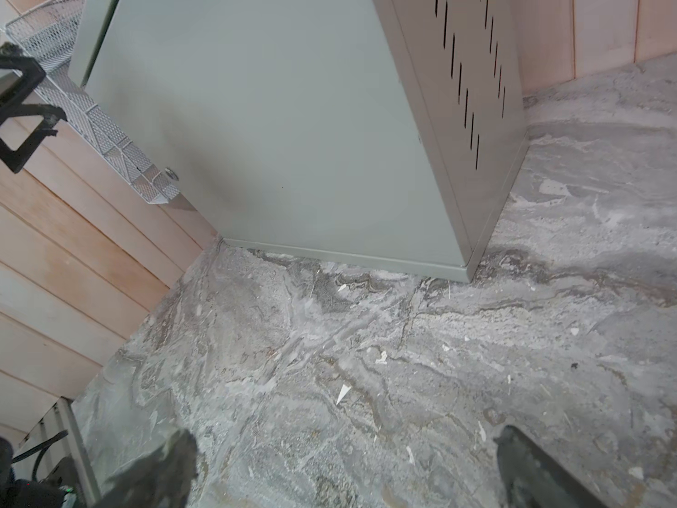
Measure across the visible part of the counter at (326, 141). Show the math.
Physical size ≈ 57.9 cm
Edges: (133, 141), (527, 141)
Size in pixels = 527 − 133 = 394 px
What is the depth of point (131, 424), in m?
0.435
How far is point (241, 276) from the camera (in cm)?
54.7
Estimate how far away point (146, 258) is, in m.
0.708
